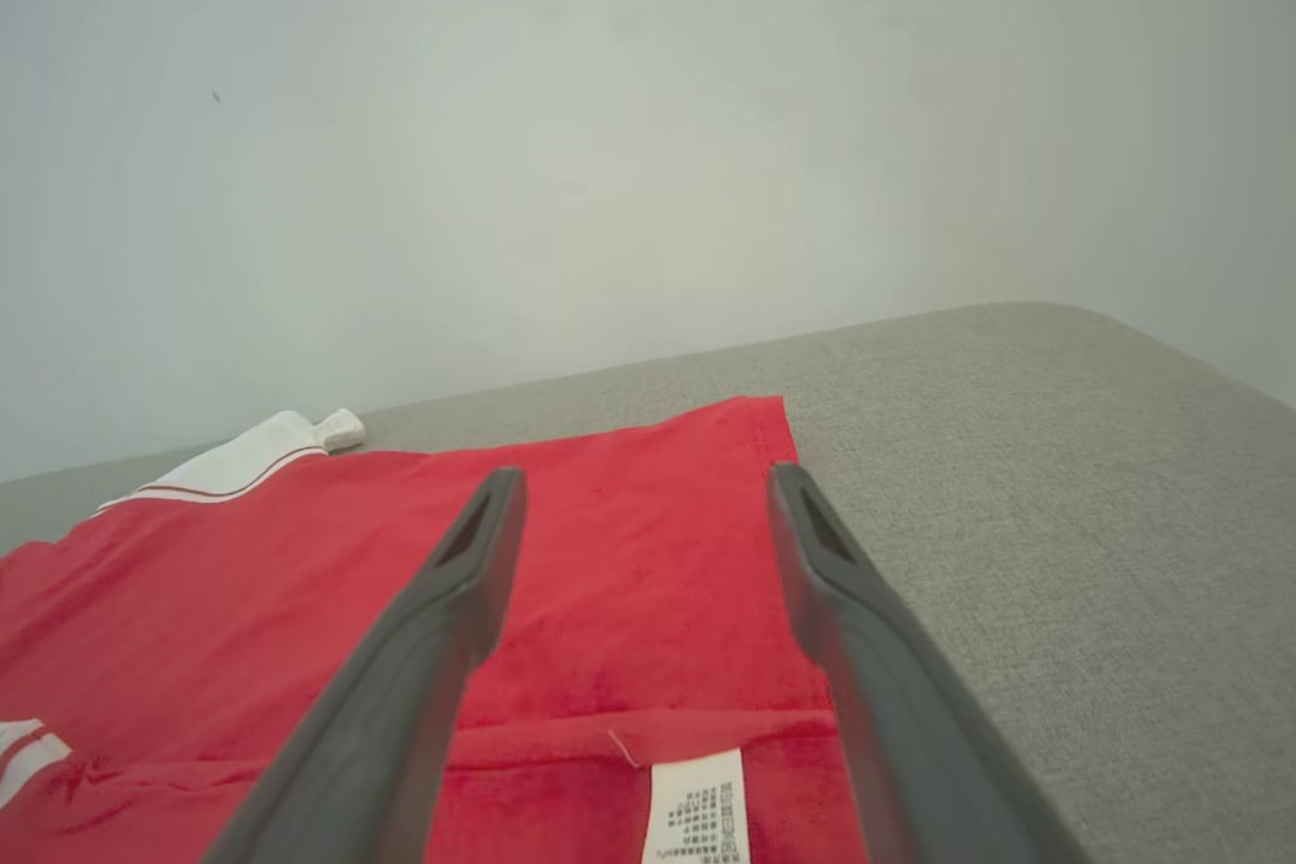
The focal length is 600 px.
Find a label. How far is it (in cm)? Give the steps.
Position in the image: (696, 810)
Endpoints: (650, 806), (745, 806)
Size in the image = 745 - 650 = 95 px
True size ≈ 2.6 cm
Distance from the camera = focal length * true size / size in the image = 600 * 2.6 / 95 = 16.4 cm
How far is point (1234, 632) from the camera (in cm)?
19.5
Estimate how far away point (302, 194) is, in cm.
55.1
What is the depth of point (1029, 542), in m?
0.239
